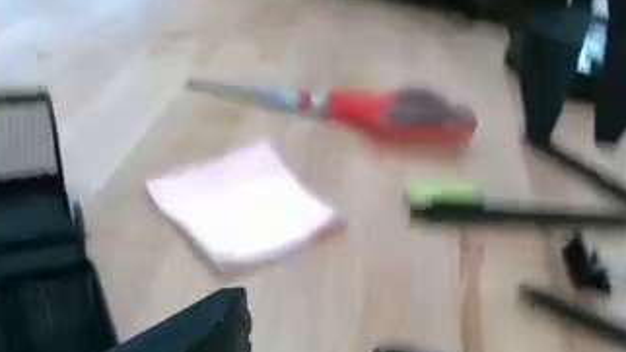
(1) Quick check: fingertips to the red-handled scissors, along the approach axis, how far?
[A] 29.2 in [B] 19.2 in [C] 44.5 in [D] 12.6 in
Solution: D
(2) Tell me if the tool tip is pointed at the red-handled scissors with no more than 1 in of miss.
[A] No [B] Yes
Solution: A
